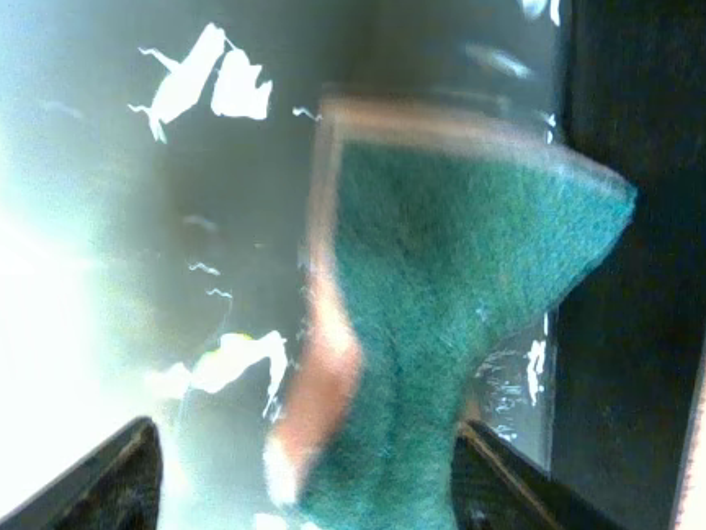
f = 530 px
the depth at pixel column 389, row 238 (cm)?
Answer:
approximately 8.5 centimetres
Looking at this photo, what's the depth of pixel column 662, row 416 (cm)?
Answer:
approximately 10.3 centimetres
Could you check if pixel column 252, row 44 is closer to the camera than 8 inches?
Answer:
yes
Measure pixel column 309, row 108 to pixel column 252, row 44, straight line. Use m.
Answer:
approximately 0.017 metres
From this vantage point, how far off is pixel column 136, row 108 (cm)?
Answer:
approximately 10.4 centimetres
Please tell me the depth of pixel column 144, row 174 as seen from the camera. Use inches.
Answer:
approximately 4.3 inches
